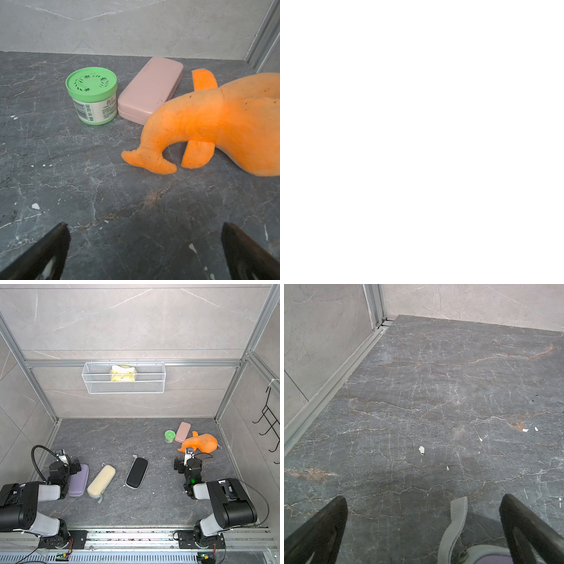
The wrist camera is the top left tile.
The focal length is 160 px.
How much does the wrist need to advance for the fingertips to be even with the orange plush toy at [247, 125] in inches?
=> 3.5 inches
Gripper fingertips — closer to the green tub at [91, 97] or the pink case at [150, 87]?
=> the green tub
Report the horizontal and vertical correction that brings the gripper in line with the orange plush toy at [247, 125]. Report lengths in inches.
=> right 4.0 inches, then up 1.1 inches
